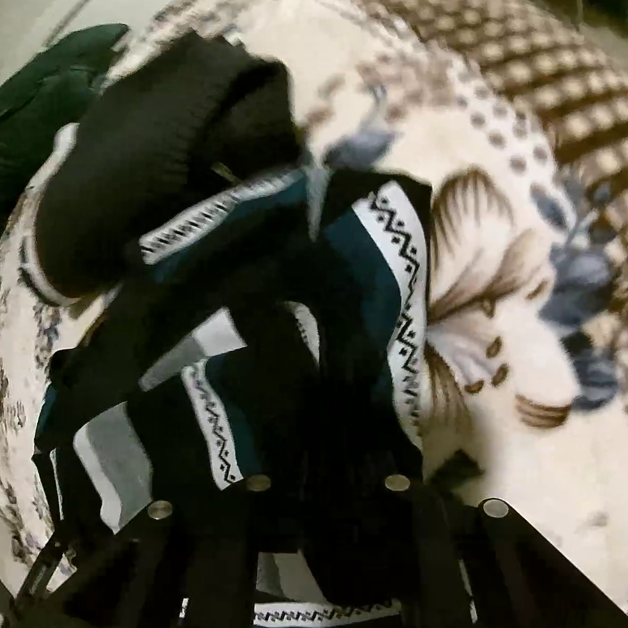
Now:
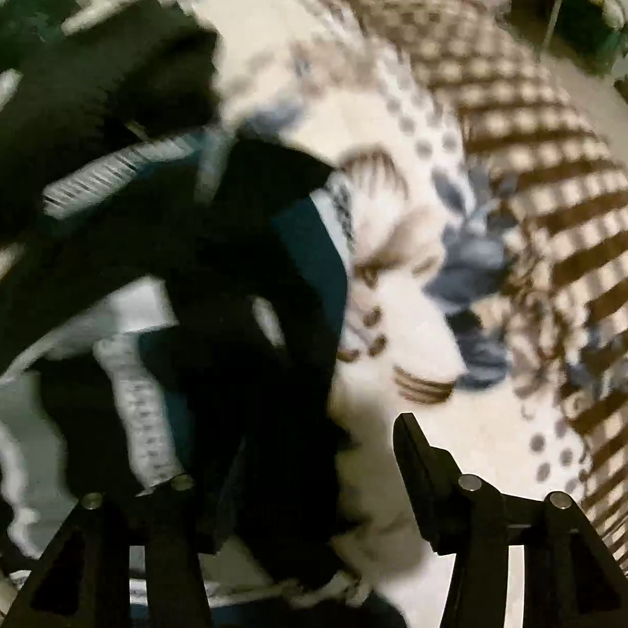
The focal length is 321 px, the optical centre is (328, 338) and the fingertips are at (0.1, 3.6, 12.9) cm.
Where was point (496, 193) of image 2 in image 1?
[593, 203]
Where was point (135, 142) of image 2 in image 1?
[228, 186]
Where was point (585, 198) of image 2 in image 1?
out of view
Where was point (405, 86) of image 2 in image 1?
[483, 97]
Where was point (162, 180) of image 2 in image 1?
[259, 219]
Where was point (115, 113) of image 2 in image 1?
[197, 158]
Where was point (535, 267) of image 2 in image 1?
out of view
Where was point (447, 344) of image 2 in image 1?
[563, 367]
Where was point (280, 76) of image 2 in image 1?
[357, 102]
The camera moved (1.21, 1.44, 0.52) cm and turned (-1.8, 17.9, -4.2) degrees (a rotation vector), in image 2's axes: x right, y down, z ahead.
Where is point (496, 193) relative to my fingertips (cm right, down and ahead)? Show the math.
Same point in image 1: (593, 203)
Lens distortion: too large to triangulate
Depth by eye: about 16.0 cm
Right of the camera: about 10.2 cm
Down from the camera: about -8.8 cm
From the fingertips = (right, down, depth) - fingertips = (10.2, -8.8, 16.0) - (0.1, 3.6, 12.9) = (10.1, -12.4, 3.1) cm
Between the fingers? no
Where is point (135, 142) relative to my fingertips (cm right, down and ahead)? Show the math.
Same point in image 1: (228, 186)
Lens distortion: too large to triangulate
Depth by eye: about 16.4 cm
Right of the camera: about -13.6 cm
Down from the camera: about -13.9 cm
From the fingertips = (right, down, depth) - fingertips = (-13.6, -13.9, 16.4) - (0.1, 3.6, 12.9) = (-13.7, -17.5, 3.5) cm
Between the fingers? no
